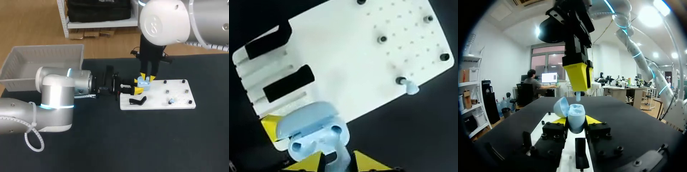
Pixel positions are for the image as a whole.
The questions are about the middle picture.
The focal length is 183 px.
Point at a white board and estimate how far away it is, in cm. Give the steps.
Position in the image: (357, 41)
Endpoints: (317, 5), (369, 112)
Size in the image = √((369 - 317)² + (112 - 5)²) = 119 px
Real size ≈ 16.1 cm
Distance = focal length × real size / size in the image = 183 × 16.1 / 119 = 24.8 cm
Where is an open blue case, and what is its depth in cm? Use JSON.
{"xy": [307, 127], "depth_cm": 12.8}
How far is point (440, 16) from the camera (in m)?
0.243
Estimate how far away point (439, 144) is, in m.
0.267
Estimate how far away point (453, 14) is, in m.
0.244
